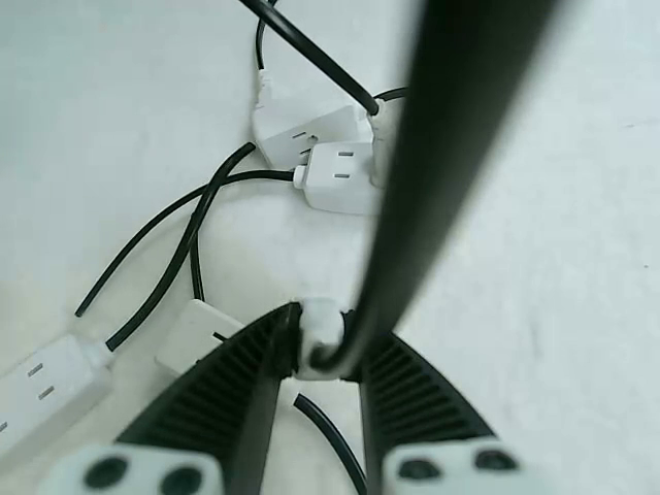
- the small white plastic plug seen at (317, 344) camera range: 12.1 cm.
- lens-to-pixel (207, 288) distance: 21.1 cm.
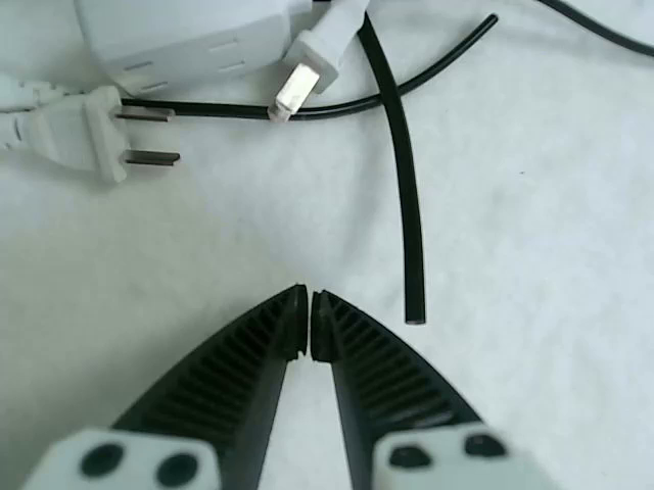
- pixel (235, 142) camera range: 13.4 cm.
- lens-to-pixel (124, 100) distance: 12.8 cm.
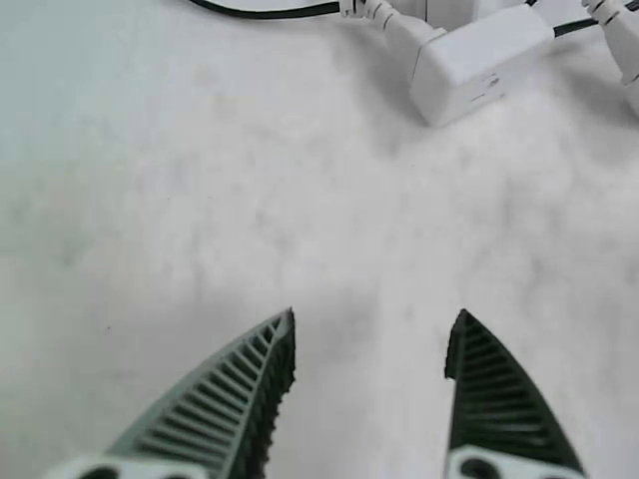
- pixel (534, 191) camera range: 17.1 cm.
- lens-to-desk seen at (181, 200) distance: 18.2 cm.
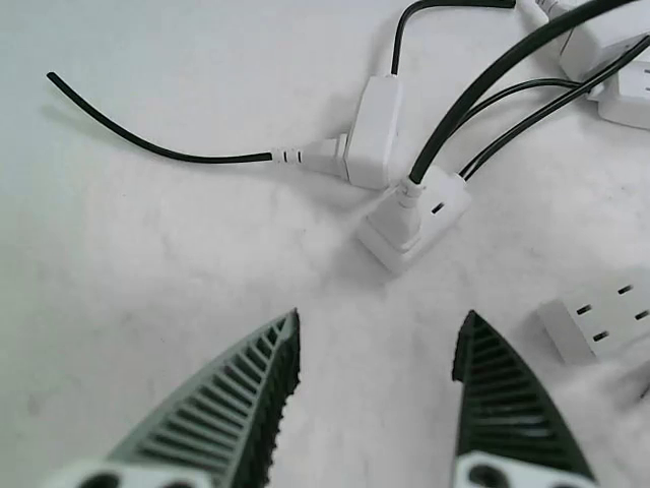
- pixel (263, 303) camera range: 21.1 cm.
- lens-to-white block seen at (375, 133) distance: 21.3 cm.
